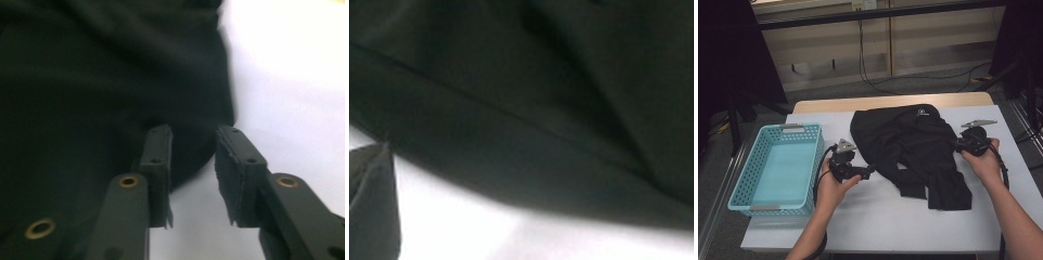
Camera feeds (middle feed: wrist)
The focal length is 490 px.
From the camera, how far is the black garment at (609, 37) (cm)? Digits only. 18
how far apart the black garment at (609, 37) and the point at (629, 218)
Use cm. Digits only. 7
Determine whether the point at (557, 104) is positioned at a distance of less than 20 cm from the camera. Yep
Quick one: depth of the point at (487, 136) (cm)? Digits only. 15
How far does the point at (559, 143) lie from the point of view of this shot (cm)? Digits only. 15
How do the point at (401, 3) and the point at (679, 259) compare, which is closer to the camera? point at (679, 259)
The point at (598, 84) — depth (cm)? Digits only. 17
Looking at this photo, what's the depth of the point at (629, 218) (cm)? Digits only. 14
